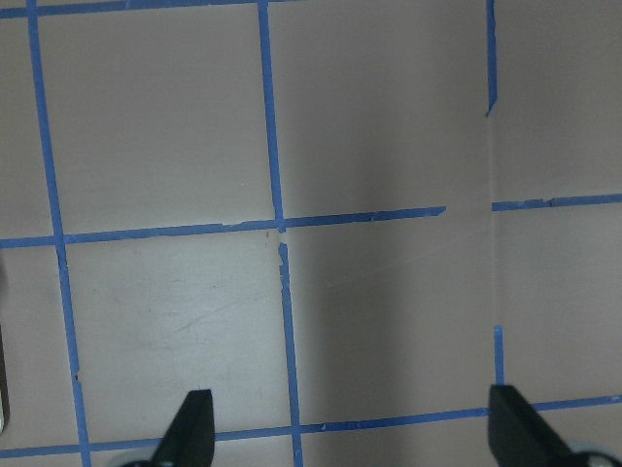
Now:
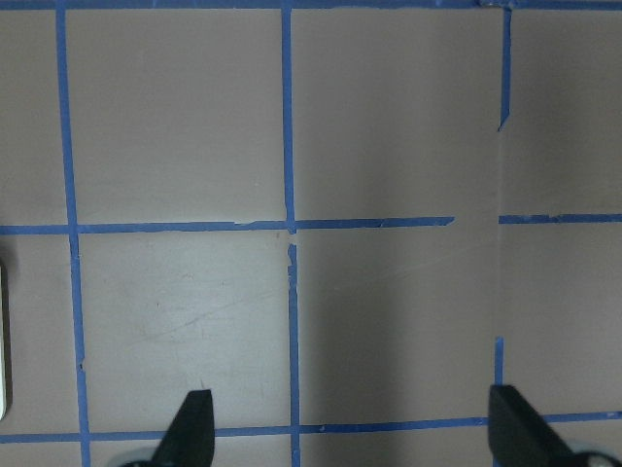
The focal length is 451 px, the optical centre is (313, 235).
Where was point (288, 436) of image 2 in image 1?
[289, 437]
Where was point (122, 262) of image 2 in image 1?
[111, 270]
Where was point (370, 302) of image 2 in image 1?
[365, 297]
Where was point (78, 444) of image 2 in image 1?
[78, 455]
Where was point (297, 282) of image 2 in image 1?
[290, 281]
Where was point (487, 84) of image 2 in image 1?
[473, 68]
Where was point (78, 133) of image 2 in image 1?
[58, 142]
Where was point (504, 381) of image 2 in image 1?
[505, 373]
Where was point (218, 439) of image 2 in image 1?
[218, 443]
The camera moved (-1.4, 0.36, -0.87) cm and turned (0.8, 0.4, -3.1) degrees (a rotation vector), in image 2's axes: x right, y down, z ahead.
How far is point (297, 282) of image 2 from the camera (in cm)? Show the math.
In image 1: (290, 281)
Lens distortion: small
Corrected for the turn = (290, 281) rotated by (-0.8, -0.4, 3.1) degrees = (284, 286)
Shift in x = 284 − 297 = -13 px
Pixels from centre = 284 − 313 = -29 px
Depth = (focal length × move right − pixels from centre × move ahead) / shift = (451 × (-1.4) − (-29) × (-0.87)) / (-13) = (-631.4 − 25.23) / (-13) = -656.63 / (-13) = 50.5 cm
